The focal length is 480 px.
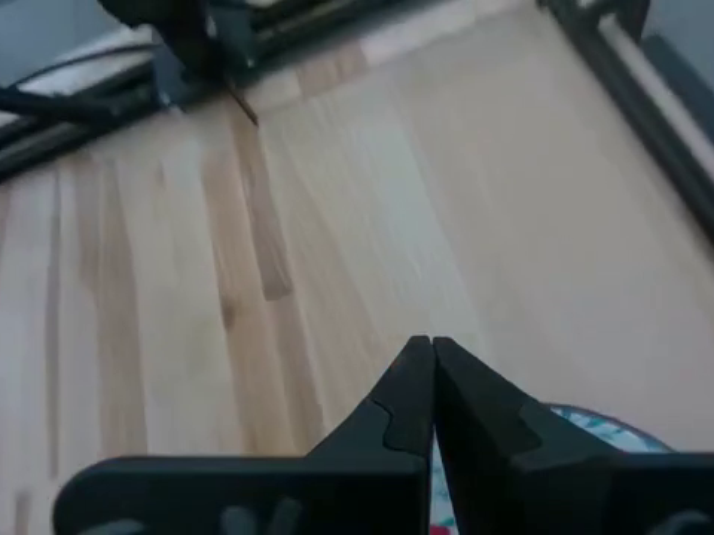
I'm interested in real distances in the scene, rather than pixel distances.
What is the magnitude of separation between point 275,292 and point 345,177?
0.610 ft

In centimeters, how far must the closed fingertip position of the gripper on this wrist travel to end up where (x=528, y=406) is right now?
4.0

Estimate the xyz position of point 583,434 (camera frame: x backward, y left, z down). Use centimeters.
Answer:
(-6.0, -2.9, 2.2)

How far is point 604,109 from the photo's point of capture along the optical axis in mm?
265

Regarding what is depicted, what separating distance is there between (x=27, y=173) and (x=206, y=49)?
28.0 cm

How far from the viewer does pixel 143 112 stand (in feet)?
1.92

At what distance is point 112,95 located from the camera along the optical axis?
0.59 metres

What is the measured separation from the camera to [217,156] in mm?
535

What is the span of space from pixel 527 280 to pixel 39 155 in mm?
612

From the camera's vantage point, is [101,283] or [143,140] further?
[143,140]

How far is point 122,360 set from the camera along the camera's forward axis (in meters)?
0.47

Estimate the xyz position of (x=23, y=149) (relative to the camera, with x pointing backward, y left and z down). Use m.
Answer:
(-0.612, 0.410, -0.145)

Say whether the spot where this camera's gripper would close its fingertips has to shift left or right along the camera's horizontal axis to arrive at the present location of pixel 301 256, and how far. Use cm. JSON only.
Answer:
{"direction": "left", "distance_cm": 4.8}

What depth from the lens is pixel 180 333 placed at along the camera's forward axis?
46.0cm

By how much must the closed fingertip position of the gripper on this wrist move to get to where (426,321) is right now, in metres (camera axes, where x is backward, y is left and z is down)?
(-0.137, -0.019, 0.009)

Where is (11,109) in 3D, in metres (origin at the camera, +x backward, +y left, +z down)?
(-0.539, 0.373, -0.171)

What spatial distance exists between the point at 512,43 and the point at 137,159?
0.44 m

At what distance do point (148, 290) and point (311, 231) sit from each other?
277mm

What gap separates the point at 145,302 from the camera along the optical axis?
485 mm

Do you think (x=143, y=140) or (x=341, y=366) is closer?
(x=341, y=366)

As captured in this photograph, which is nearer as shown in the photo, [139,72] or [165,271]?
[165,271]

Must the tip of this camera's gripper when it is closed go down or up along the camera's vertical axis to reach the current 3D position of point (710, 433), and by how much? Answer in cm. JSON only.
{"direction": "down", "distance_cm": 5.1}

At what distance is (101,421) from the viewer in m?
0.45

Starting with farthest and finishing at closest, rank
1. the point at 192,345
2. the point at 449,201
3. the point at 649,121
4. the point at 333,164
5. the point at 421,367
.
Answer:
the point at 192,345 → the point at 649,121 → the point at 333,164 → the point at 449,201 → the point at 421,367

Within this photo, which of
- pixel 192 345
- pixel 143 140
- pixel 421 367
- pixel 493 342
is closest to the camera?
pixel 421 367

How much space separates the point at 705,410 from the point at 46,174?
684mm

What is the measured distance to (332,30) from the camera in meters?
0.56
